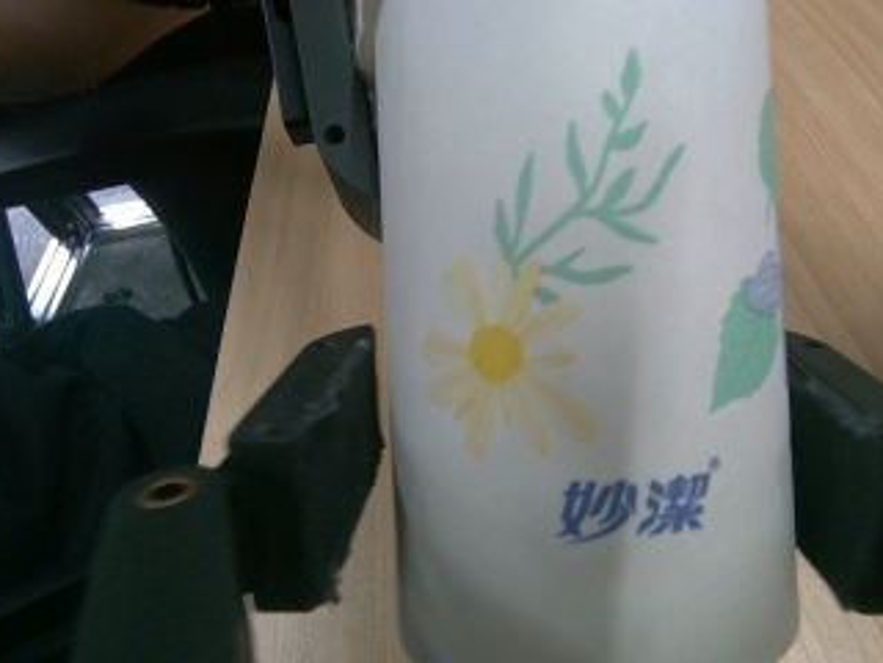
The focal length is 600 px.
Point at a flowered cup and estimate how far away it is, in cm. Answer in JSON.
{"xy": [591, 393], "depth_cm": 6.5}
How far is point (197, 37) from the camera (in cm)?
41.8
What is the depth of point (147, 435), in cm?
26.1
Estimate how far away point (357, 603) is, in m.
0.170
